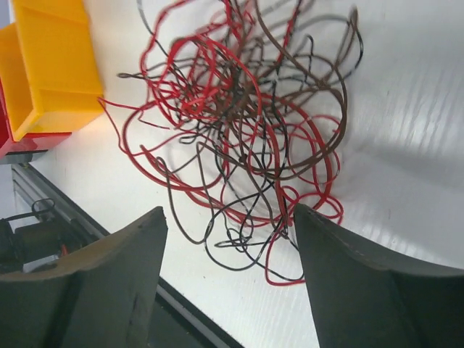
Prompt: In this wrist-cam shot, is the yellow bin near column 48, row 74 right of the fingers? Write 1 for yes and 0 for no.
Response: 0

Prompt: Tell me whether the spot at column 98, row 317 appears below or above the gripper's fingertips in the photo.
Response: below

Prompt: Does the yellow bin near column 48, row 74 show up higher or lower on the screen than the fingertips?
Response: higher

